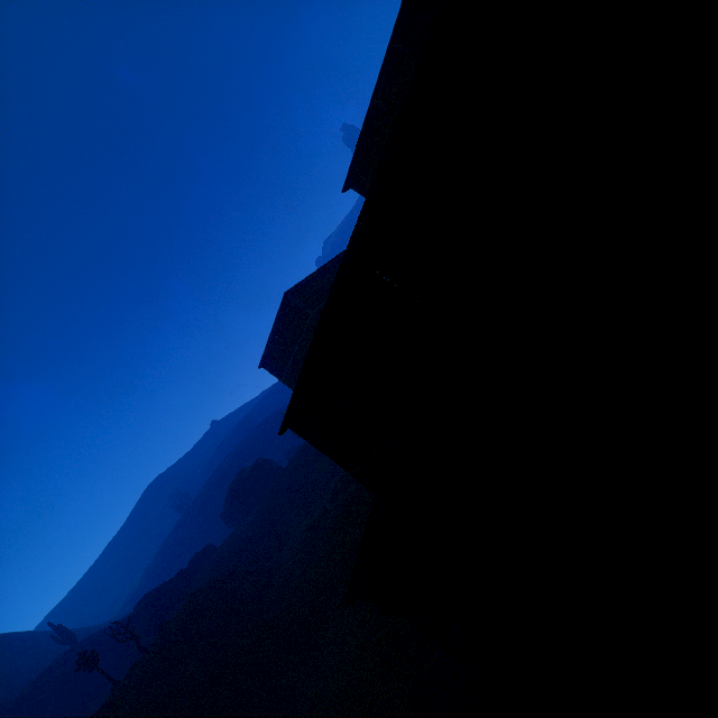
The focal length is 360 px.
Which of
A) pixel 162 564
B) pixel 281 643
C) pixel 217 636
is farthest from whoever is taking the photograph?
pixel 162 564

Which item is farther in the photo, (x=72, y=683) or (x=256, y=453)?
(x=256, y=453)

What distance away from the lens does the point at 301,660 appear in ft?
59.6

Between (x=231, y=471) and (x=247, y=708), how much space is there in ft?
196

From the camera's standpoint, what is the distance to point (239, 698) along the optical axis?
57.5 ft

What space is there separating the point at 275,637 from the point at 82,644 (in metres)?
37.3

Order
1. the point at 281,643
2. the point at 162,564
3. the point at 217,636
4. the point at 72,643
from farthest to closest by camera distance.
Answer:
the point at 162,564, the point at 72,643, the point at 217,636, the point at 281,643

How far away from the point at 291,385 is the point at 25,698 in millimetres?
41765

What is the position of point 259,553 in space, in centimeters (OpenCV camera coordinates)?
(-1015, 1989, 3669)

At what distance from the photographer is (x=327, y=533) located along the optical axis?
2408 centimetres

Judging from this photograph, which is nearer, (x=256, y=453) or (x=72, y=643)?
(x=72, y=643)

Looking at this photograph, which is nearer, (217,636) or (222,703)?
(222,703)

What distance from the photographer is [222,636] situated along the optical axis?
22.0m

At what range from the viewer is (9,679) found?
1750 inches

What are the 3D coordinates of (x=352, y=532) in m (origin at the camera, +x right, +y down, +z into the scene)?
(-0.32, 9.11, 18.86)

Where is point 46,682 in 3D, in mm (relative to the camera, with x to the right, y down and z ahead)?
(-31358, 32484, 36031)

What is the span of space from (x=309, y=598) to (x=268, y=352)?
16.1 metres

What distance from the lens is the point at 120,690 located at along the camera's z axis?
21.1 meters

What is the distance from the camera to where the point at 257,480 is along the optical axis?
52031 millimetres

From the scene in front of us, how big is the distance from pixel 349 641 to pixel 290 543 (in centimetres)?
2312

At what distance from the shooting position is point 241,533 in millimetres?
41562

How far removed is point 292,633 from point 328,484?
20.7m

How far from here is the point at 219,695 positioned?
58.9 ft
